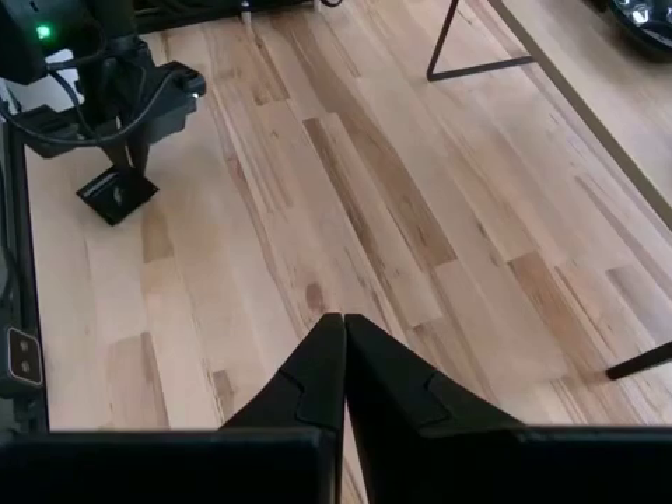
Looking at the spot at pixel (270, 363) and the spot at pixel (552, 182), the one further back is the spot at pixel (552, 182).
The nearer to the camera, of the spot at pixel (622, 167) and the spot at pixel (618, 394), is the spot at pixel (622, 167).
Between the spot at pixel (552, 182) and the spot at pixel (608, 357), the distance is 0.202 m.
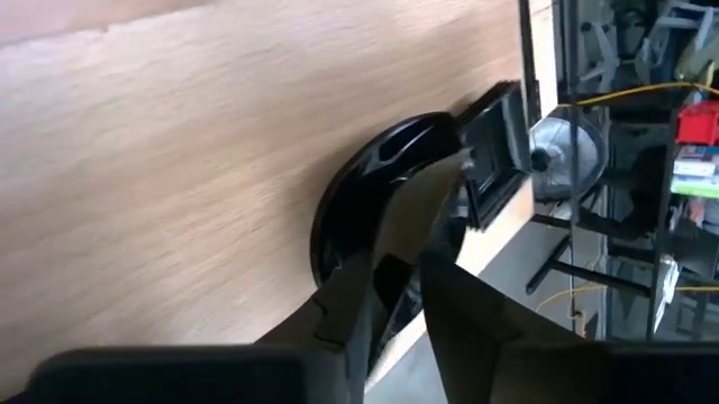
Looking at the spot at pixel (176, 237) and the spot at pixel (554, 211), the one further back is the spot at pixel (554, 211).
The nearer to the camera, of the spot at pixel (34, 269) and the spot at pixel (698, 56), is the spot at pixel (34, 269).
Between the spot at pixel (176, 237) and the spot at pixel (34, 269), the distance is 0.034 m.
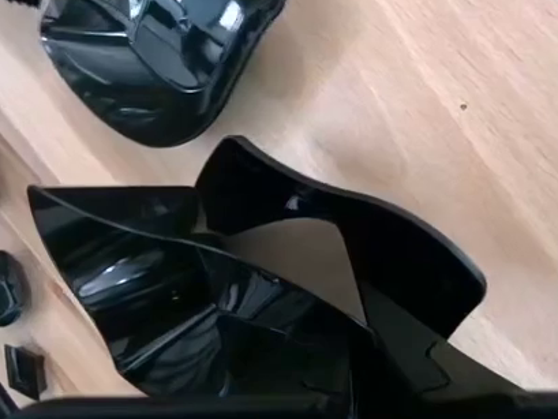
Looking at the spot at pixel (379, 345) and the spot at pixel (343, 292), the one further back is the spot at pixel (343, 292).
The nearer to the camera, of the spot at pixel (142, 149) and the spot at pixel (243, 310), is the spot at pixel (243, 310).
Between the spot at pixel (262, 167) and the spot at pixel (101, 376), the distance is 0.469 m.
